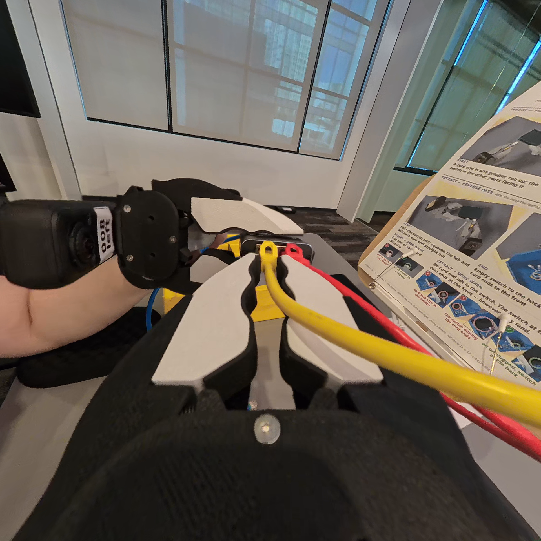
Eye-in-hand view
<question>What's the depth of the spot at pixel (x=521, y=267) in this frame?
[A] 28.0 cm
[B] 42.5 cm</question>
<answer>A</answer>
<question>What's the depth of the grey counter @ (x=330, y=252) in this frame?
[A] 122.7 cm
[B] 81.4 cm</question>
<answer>B</answer>
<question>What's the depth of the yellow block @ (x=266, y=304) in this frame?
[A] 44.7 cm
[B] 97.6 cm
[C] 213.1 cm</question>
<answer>A</answer>
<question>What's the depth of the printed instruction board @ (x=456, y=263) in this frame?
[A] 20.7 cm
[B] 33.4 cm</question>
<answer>B</answer>
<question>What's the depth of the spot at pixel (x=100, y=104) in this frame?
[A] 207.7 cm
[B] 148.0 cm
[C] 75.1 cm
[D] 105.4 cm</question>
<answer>A</answer>
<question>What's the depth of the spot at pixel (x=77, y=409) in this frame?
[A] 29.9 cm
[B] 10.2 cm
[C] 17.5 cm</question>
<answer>A</answer>
